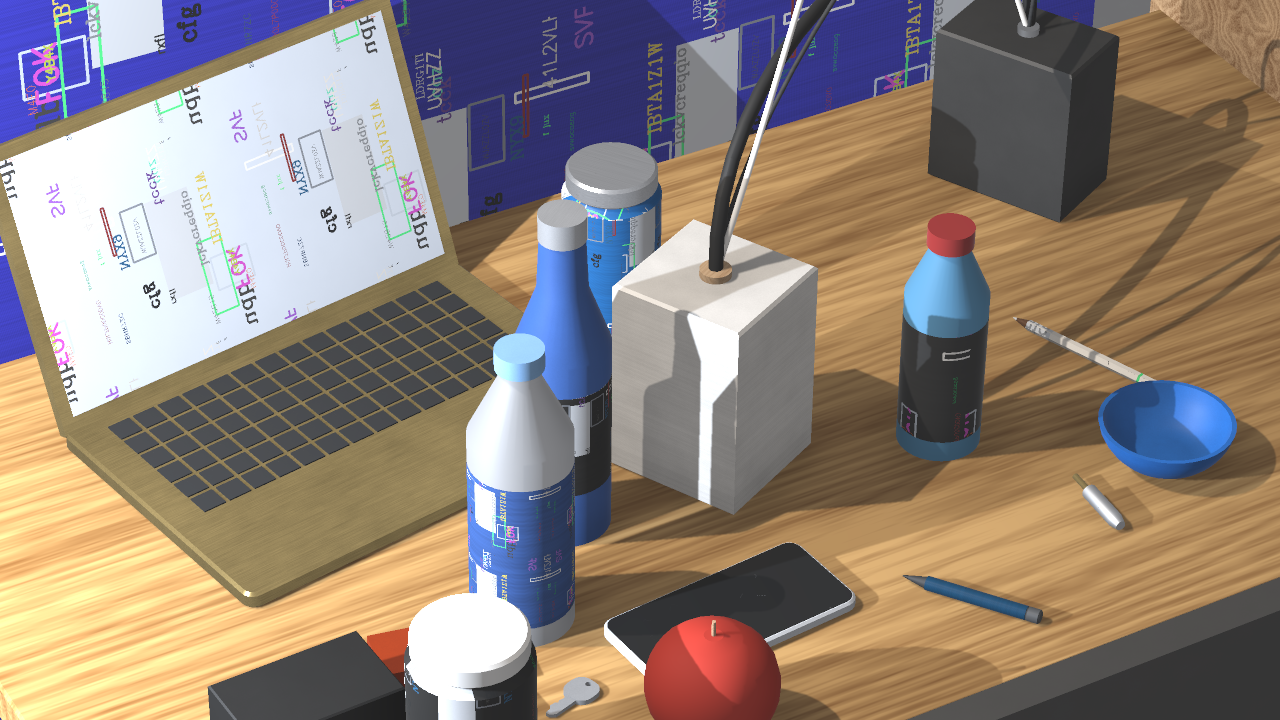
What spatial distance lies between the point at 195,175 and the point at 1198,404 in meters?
0.666

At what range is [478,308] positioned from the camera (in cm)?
265.1

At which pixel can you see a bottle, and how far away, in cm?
(523, 492), 231.8 cm

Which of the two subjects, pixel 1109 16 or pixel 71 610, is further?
pixel 1109 16

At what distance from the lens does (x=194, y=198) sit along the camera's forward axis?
8.425 ft

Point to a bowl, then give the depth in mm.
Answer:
(1166, 428), 2561 mm

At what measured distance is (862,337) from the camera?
8.690 feet

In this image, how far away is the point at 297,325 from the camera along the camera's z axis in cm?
262.7

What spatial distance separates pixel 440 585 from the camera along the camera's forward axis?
2436 mm

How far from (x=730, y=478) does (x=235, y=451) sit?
31.8 centimetres

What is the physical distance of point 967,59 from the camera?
2733 millimetres

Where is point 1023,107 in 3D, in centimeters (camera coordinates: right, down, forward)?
(26.4, -17.4, 272.5)

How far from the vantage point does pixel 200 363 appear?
258.7 centimetres

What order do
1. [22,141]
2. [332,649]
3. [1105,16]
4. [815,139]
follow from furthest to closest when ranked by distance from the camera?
[1105,16] > [815,139] > [22,141] > [332,649]

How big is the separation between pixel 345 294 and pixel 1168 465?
1.843 feet

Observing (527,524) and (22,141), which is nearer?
(527,524)

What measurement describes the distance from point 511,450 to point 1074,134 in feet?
1.968

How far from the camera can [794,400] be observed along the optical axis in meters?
2.508

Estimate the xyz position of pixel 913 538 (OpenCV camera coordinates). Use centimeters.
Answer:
(17.1, 11.2, 247.7)
